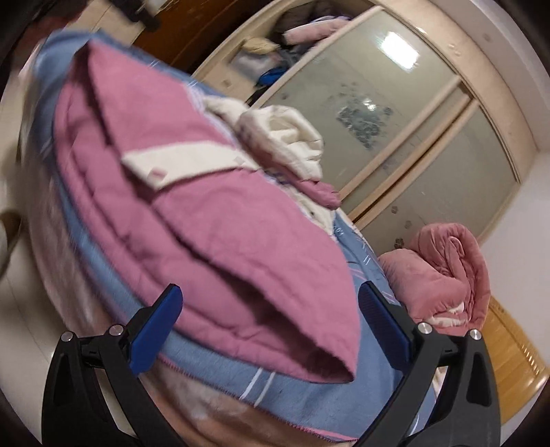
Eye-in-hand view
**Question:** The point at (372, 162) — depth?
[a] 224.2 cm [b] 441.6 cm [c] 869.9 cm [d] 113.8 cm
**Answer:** d

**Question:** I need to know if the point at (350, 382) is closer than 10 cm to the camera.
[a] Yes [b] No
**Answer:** b

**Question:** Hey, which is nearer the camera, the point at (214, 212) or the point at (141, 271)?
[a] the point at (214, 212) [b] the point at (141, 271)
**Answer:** b

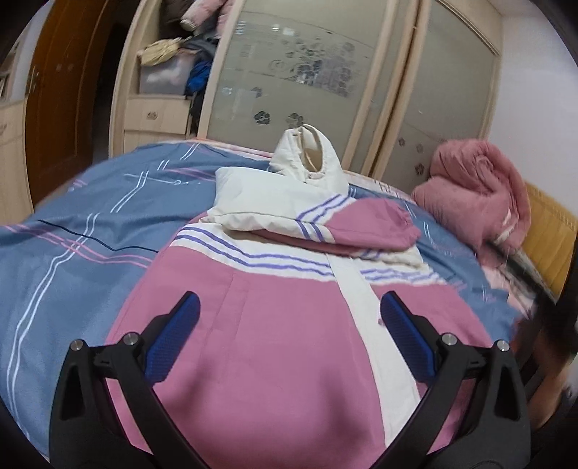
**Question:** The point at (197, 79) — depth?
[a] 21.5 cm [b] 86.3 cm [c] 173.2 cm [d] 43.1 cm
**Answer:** b

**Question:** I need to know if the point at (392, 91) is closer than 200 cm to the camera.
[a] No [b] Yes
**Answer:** b

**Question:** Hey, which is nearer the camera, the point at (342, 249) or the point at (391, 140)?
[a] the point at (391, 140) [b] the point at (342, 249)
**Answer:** b

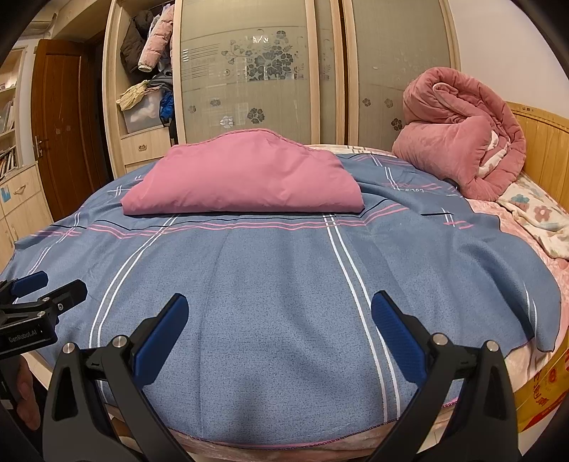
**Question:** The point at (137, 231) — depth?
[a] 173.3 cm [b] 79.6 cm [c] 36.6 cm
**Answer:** c

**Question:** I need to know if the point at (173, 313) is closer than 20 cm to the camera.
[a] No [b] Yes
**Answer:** b

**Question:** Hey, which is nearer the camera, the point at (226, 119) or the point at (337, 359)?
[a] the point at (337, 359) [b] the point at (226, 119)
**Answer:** a

